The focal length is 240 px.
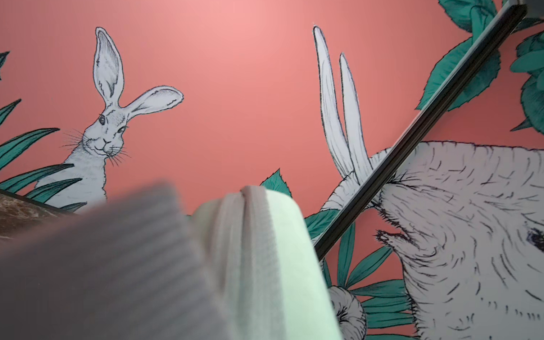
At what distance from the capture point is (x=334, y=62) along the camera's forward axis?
0.569 meters

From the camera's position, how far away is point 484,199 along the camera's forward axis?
0.610 metres

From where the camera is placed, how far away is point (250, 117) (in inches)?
20.58

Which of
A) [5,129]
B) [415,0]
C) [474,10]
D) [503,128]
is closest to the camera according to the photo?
[5,129]

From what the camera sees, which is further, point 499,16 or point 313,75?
point 499,16

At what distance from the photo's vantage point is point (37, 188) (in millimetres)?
380

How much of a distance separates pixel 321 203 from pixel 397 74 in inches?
14.67

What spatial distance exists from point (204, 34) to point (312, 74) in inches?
9.91

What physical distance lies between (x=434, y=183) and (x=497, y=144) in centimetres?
14.4

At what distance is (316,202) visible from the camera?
0.736 m

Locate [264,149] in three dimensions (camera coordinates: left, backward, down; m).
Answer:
(0.021, -0.576, -0.045)

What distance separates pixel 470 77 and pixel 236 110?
25.94 inches

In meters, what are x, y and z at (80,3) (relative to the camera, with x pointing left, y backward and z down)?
(0.293, -0.327, -0.240)

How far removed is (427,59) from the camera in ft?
2.249

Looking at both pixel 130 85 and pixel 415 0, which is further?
pixel 415 0

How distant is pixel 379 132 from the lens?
0.724 m

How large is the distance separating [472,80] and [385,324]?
642 mm

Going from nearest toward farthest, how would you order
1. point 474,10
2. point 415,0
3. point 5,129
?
point 5,129
point 415,0
point 474,10

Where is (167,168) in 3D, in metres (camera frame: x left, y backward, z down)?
(0.219, -0.480, -0.002)

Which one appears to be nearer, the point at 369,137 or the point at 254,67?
the point at 254,67

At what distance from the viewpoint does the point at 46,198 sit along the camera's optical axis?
1.287 feet

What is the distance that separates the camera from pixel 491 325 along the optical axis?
52.5 cm

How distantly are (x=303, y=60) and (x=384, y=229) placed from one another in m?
0.485
